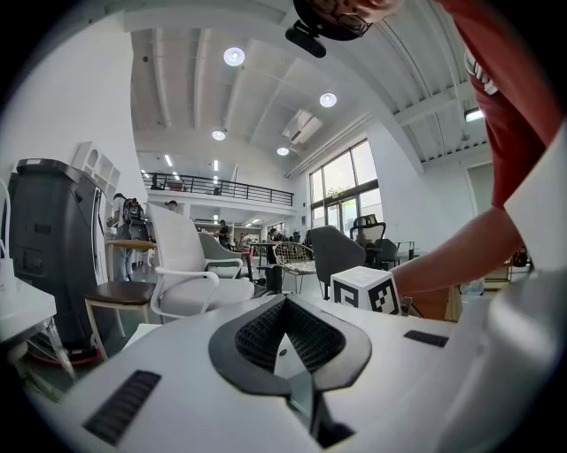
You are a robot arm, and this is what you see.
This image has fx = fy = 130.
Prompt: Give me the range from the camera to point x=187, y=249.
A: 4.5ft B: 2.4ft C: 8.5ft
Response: B

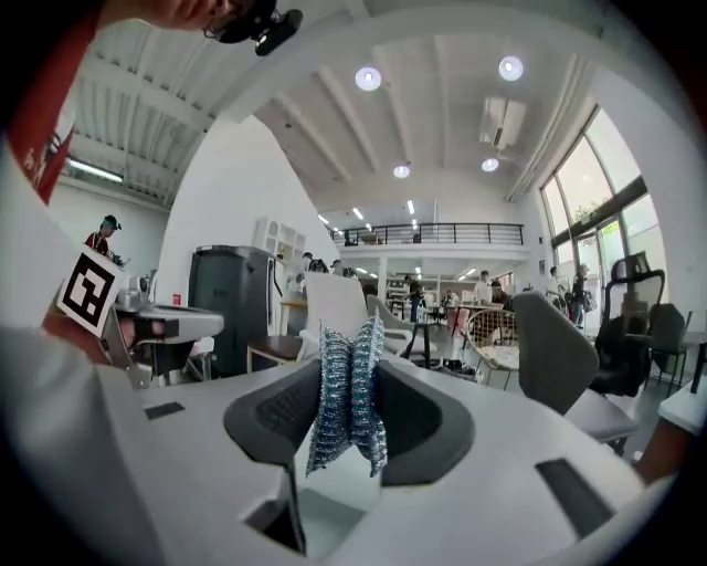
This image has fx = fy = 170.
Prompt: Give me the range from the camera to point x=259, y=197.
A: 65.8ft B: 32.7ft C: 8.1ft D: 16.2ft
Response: C

